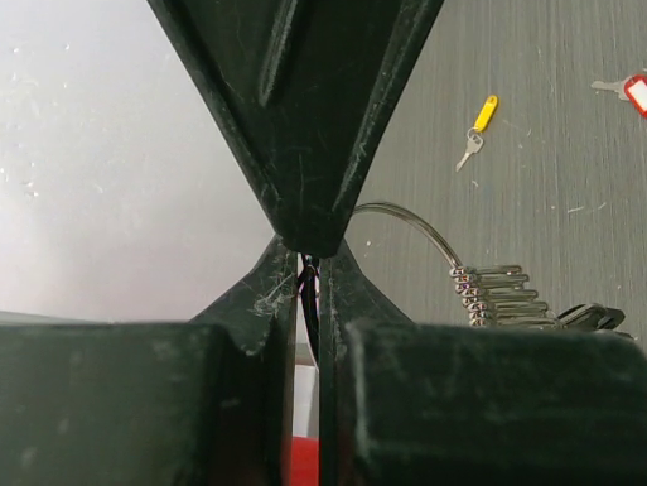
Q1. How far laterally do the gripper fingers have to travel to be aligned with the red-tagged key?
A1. right 12.1 inches

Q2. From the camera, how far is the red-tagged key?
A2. 17.9 inches

